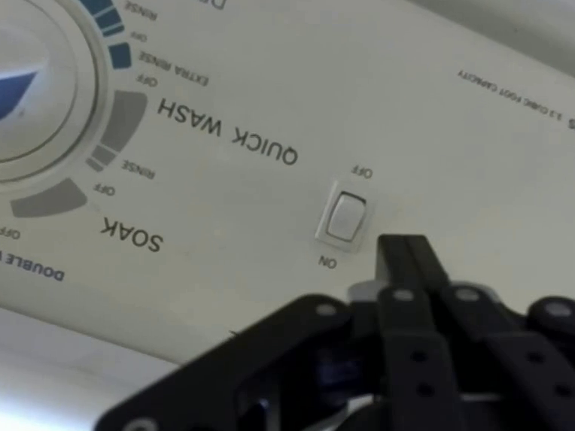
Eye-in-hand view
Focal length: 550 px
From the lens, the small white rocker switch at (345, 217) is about 18.7 centimetres away.
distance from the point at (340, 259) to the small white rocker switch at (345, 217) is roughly 1.5 centimetres
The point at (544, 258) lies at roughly 19.8 centimetres from the camera.
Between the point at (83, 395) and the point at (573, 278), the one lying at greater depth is the point at (573, 278).
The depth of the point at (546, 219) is 19.8 centimetres.
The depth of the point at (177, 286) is 18.2 centimetres.
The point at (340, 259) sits 18.8 centimetres from the camera.
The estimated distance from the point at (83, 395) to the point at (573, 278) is 17.1 centimetres.
